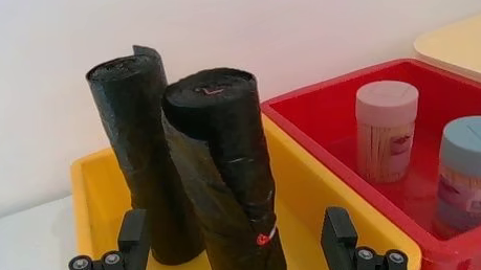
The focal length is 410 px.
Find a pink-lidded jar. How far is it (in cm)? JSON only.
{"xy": [388, 131], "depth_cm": 37.1}
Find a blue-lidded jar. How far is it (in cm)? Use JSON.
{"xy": [480, 172], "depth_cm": 28.4}
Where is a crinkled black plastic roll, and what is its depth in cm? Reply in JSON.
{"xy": [132, 140], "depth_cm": 27.7}
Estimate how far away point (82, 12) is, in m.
0.358
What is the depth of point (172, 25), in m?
0.395
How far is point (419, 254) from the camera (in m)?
0.235
